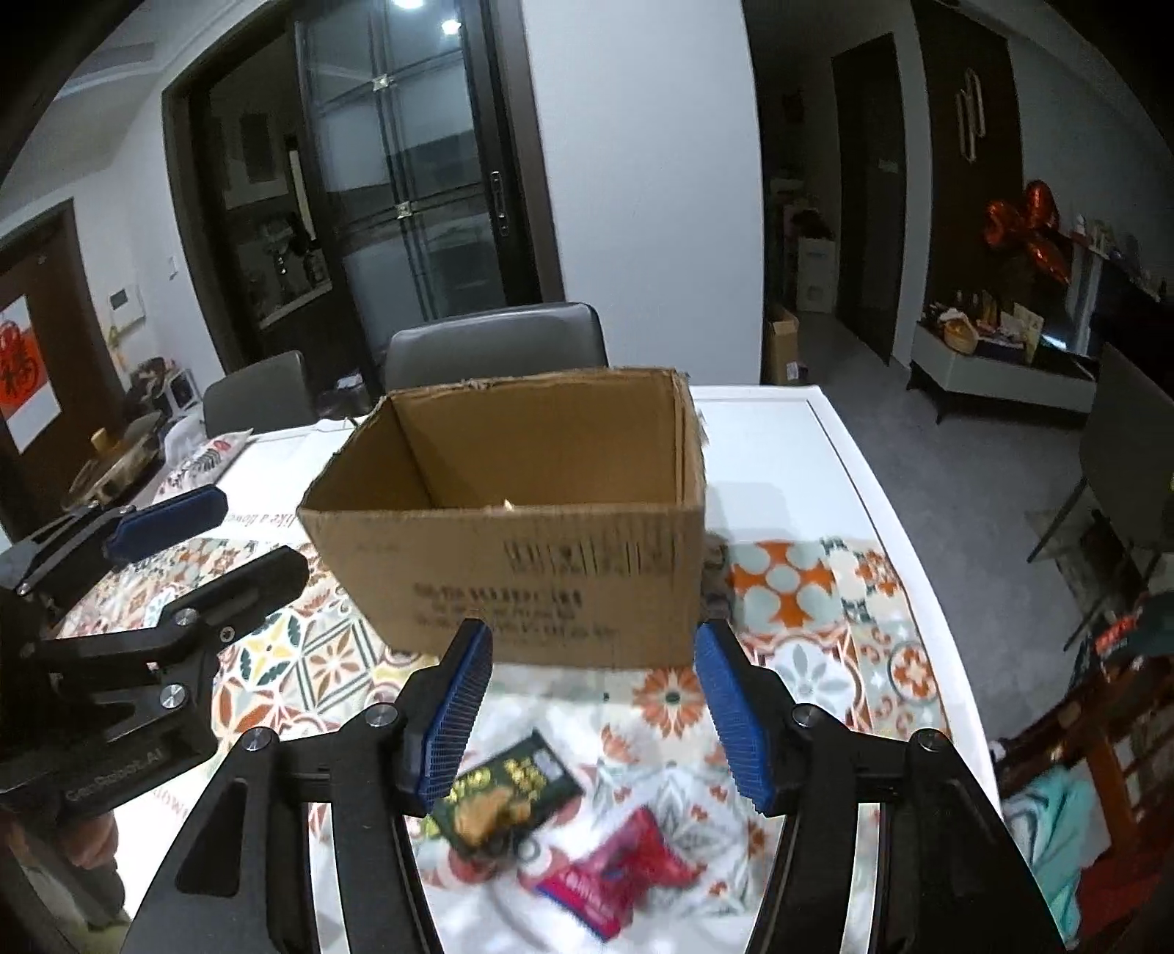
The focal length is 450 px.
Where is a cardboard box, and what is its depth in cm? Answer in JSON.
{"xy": [588, 574], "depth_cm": 22.6}
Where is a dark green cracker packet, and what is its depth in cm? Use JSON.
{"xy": [511, 793], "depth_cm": 22.1}
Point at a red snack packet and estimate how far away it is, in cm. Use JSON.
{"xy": [601, 886], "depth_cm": 16.8}
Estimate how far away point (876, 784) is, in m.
0.06
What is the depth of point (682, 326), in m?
1.29
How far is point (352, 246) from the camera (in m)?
1.25
